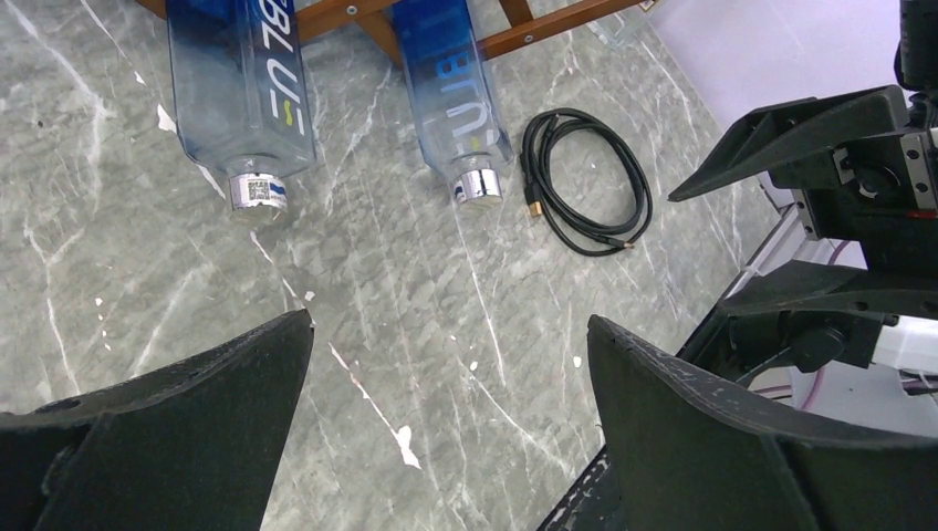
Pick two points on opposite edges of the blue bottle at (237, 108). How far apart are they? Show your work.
Physical size ≈ 7.6 cm
Endpoints: (175, 115), (306, 102)
Apparent size = √((306 − 175)² + (115 − 102)²) = 132 px
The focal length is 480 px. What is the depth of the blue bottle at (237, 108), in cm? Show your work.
Distance from the camera = focal length × physical size / apparent size = 480 × 7.6 / 132 = 27.6 cm
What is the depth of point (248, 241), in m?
0.35
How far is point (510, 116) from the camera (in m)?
0.49
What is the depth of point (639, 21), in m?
0.63
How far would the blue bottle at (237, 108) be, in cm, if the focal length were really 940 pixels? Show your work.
Distance from the camera = focal length × physical size / apparent size = 940 × 7.6 / 132 = 54.1 cm
